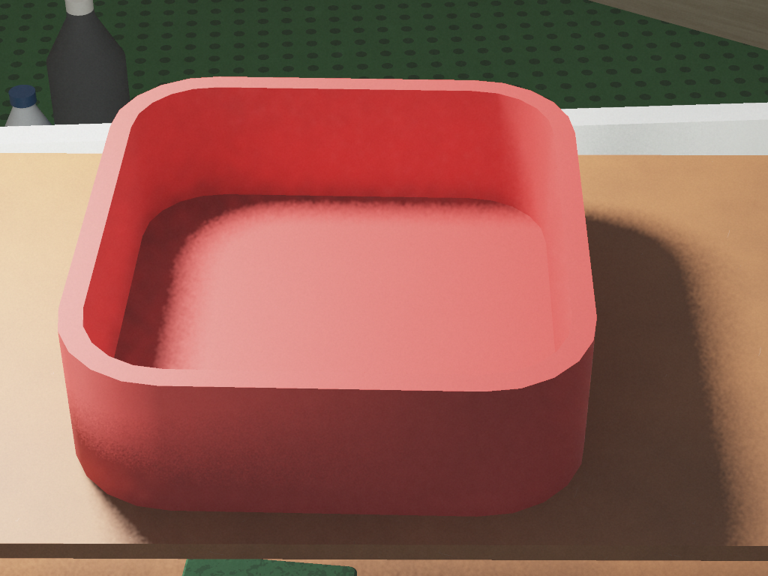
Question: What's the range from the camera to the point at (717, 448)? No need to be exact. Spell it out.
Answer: Twenty inches.

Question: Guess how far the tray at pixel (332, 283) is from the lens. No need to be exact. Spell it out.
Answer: Twenty-three inches.

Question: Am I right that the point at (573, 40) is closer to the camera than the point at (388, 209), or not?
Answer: Nope.

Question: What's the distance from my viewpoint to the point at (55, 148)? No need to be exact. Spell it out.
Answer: Forty-two inches.

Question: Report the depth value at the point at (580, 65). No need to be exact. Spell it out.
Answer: One hundred thirty-nine inches.

